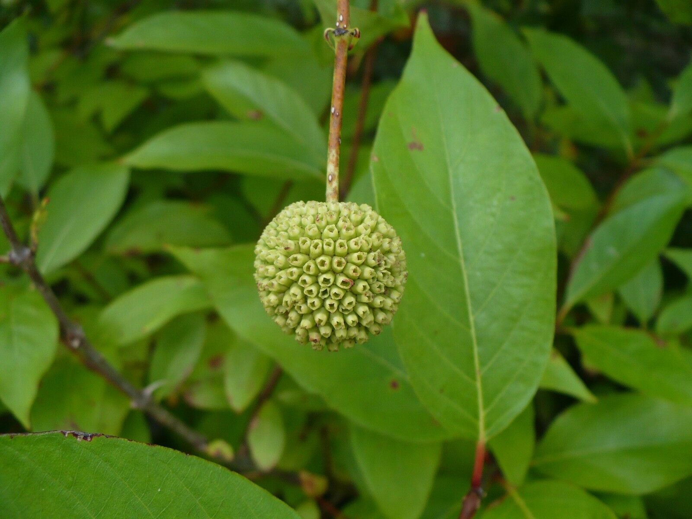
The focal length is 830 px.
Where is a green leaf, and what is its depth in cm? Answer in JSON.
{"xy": [468, 244], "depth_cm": 15.2}
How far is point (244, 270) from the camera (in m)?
0.170
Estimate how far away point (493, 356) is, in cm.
15.4
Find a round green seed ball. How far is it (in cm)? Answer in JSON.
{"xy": [329, 272], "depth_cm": 13.6}
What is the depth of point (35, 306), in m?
0.166
